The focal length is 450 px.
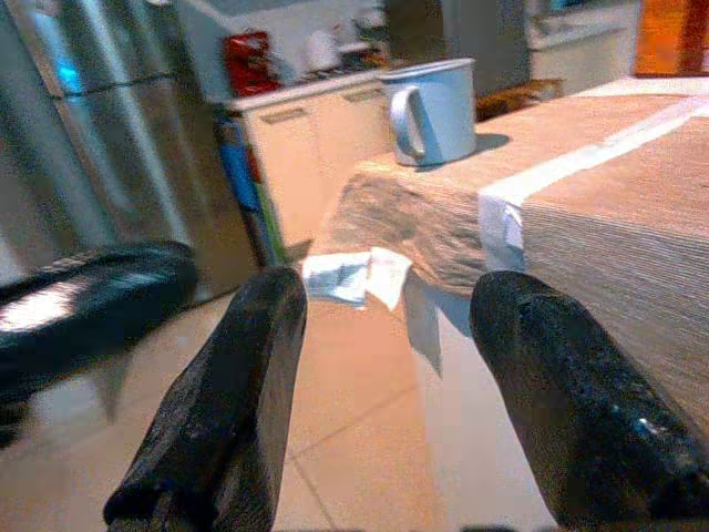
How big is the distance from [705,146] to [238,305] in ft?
1.192

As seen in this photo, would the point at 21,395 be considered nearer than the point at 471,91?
Yes

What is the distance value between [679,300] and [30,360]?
0.856 ft

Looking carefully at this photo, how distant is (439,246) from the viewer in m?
0.350

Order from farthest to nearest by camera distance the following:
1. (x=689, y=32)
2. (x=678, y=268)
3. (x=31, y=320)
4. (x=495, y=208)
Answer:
(x=689, y=32) > (x=495, y=208) > (x=678, y=268) > (x=31, y=320)

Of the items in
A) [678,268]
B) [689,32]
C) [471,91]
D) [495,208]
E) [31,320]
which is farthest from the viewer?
[689,32]

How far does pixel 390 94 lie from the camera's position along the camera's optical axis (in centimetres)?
39.1

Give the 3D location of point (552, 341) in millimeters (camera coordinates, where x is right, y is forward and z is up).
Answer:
(30, 68, -12)

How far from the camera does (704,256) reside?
0.197 meters

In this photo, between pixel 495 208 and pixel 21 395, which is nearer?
pixel 21 395

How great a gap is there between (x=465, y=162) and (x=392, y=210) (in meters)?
0.081

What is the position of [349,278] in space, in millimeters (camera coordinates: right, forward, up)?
(-5, 480, -19)

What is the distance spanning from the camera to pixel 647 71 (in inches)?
22.65

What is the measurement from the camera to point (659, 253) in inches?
8.34

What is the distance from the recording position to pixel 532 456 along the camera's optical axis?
0.076 meters

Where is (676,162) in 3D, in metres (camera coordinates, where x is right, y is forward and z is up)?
(0.215, 0.298, 0.066)

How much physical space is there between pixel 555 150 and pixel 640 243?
18.3 centimetres

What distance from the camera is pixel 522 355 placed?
7.7 cm

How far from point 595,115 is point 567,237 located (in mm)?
276

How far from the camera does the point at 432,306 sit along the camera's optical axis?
435 mm

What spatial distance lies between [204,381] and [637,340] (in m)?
0.241

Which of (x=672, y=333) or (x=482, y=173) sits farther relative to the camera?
(x=482, y=173)

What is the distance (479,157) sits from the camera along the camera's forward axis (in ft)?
1.341
